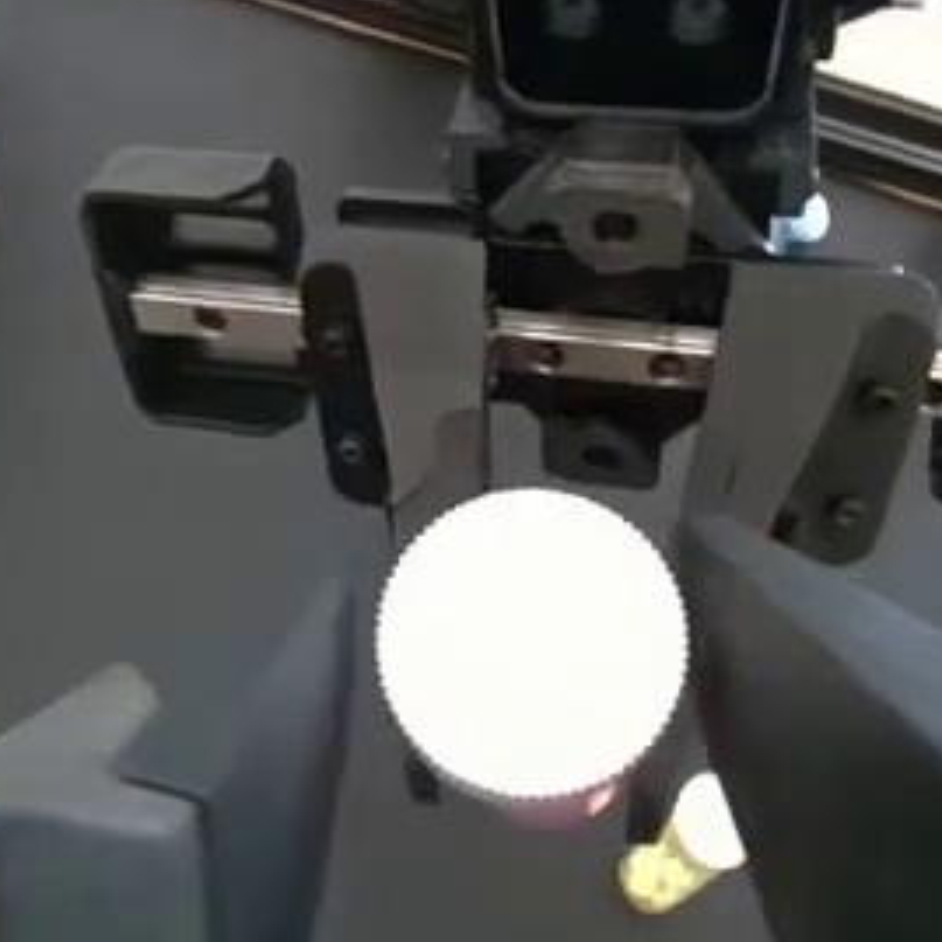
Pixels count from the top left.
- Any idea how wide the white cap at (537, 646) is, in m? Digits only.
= 0.025
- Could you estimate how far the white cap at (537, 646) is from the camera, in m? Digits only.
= 0.093
